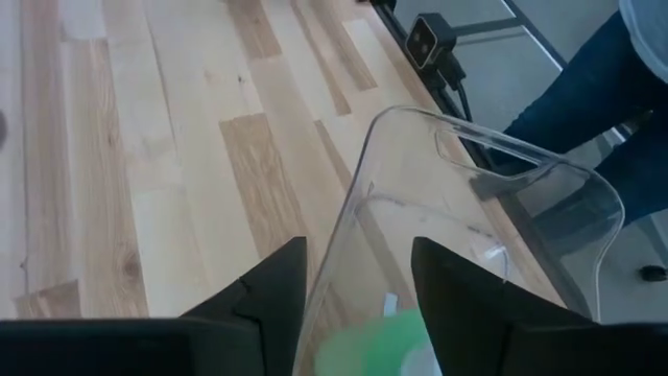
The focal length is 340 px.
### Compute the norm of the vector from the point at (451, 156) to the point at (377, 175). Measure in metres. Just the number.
0.086

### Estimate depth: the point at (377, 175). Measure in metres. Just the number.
0.327

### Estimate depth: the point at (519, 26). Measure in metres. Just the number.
1.826

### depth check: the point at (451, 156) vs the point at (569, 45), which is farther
point at (569, 45)

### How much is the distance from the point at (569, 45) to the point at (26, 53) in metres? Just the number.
2.240

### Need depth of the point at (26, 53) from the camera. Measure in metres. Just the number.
0.342

